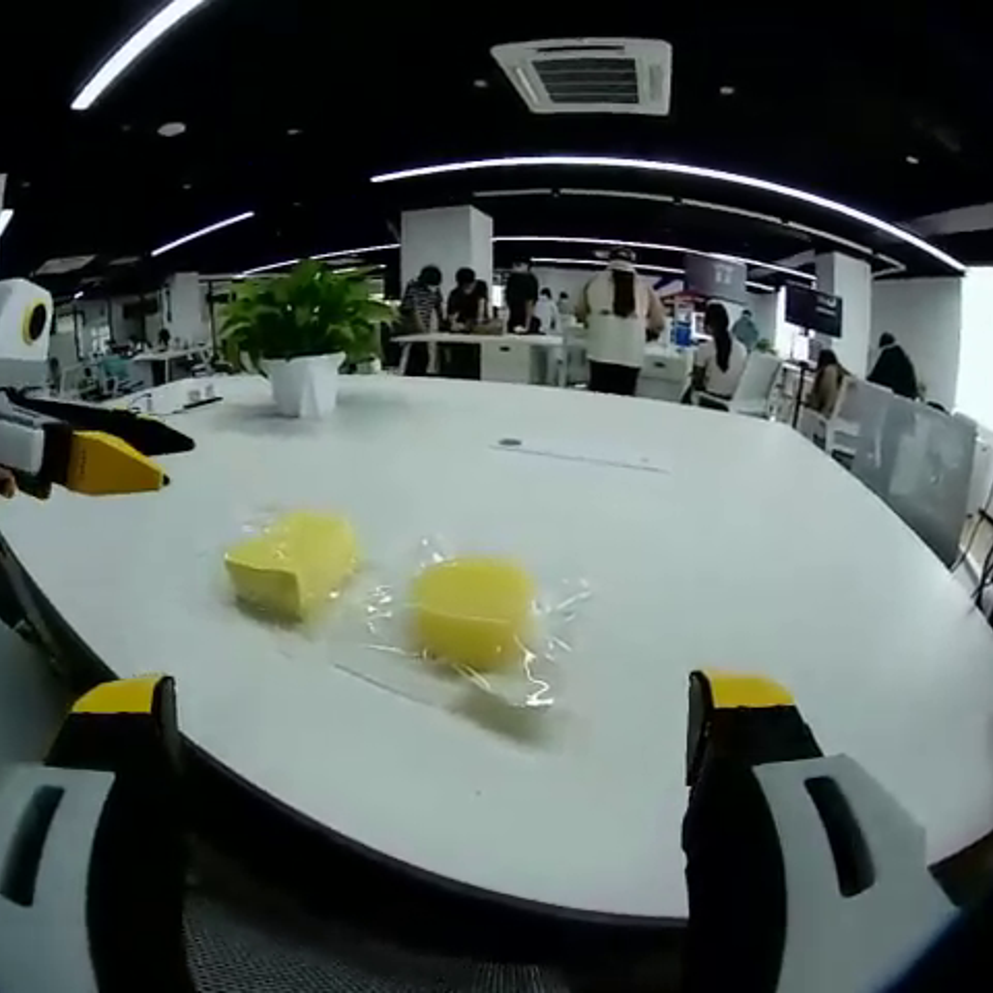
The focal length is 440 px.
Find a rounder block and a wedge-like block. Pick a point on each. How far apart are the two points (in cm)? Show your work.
Rounder block: at (474, 611), depth ~ 25.4 cm
Wedge-like block: at (292, 563), depth ~ 29.8 cm
Offset in the image plane ~ 12.7 cm
Depth offset = 29.8 - 25.4 = 4.4 cm
Total distance = sqrt(offset in the image plane**2 + depth offset**2) = sqrt(12.7**2 + 4.4**2) = 13.4 cm
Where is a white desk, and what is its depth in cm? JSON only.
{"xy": [762, 621], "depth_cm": 26.4}
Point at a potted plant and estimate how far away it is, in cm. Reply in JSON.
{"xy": [311, 321], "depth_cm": 77.3}
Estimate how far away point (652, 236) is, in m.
4.988
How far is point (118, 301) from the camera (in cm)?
504.7
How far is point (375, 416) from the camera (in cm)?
86.9
